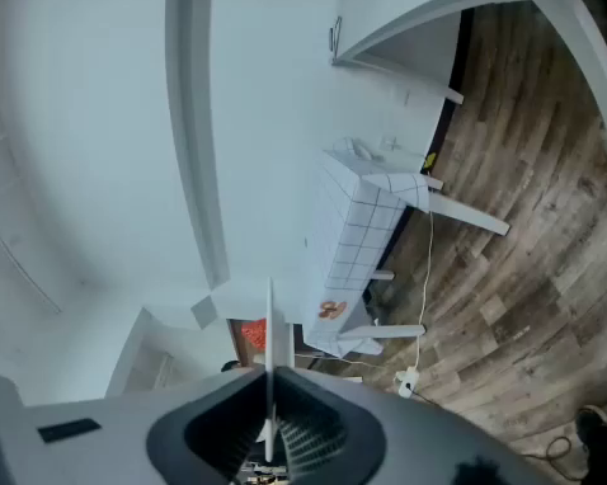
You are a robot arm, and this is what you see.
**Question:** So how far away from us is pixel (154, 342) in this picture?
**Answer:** ~235.2 cm.

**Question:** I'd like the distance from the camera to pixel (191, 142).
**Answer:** ~92.4 cm.

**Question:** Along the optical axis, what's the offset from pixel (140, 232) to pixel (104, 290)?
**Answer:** ~29.9 cm.

